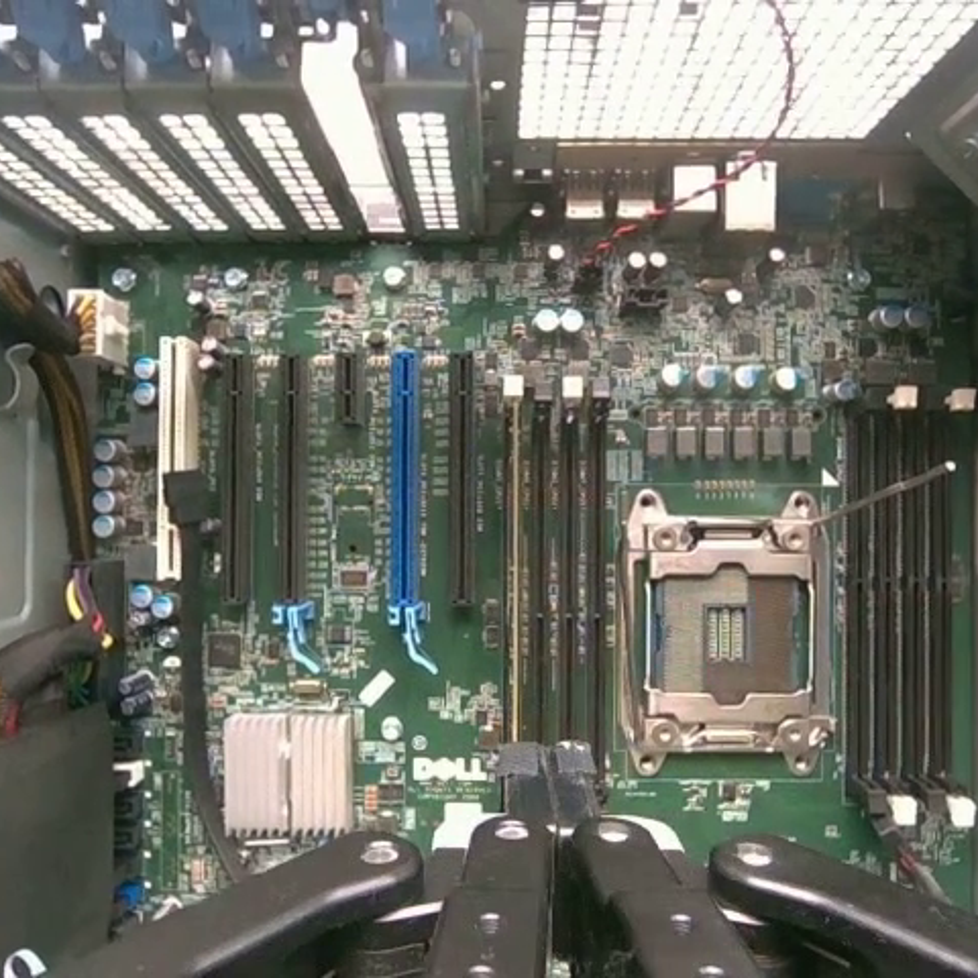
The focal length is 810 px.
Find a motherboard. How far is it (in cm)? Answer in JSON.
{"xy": [528, 392], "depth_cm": 29.0}
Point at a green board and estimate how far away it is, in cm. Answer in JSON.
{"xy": [469, 300], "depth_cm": 29.5}
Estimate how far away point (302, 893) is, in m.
0.093
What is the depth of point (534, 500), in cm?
29.1
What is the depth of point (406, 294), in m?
0.295
